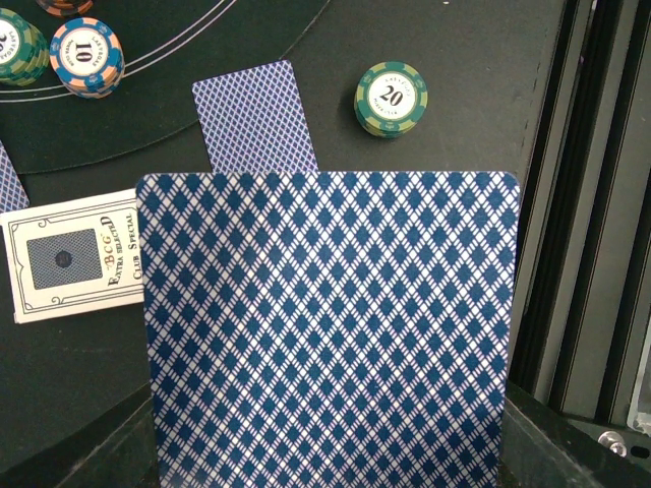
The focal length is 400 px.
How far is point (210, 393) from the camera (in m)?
0.07
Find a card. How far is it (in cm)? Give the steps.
Pixel: (331, 325)
Endpoints: (146, 329), (509, 329)
Apparent size = 509 - 146 = 363 px
Physical size ≈ 6.2 cm
Distance from the camera = focal length × physical size / apparent size = 400 × 6.2 / 363 = 6.8 cm
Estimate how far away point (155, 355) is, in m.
0.07
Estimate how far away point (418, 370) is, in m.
0.07
